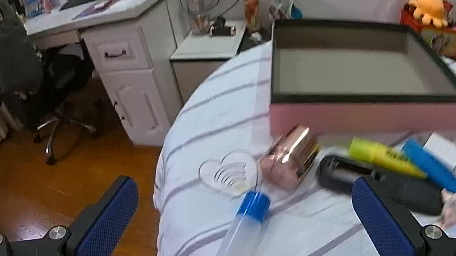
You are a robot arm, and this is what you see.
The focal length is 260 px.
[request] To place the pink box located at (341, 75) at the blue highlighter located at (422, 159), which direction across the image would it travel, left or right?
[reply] right
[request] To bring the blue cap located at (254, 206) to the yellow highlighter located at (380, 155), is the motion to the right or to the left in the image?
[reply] right
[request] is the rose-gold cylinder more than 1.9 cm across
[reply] Yes
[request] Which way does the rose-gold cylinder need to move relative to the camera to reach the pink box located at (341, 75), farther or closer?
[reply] farther
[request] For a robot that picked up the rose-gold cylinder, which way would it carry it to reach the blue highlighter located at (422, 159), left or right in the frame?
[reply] right
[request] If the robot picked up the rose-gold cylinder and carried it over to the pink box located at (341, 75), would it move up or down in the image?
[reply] up
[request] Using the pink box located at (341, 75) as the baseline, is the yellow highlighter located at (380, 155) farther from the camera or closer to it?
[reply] closer
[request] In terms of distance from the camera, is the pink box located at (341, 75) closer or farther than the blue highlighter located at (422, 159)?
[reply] farther
